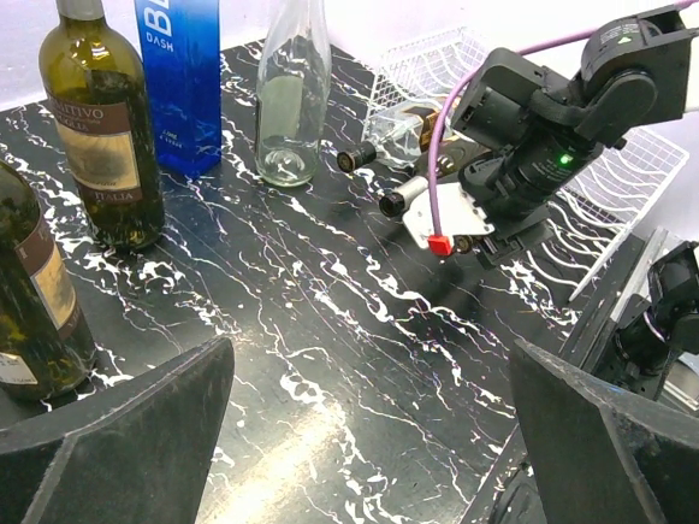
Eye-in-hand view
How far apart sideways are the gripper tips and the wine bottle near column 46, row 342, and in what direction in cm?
23.2 cm to the left.

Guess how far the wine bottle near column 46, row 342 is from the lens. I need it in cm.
33.0 cm.

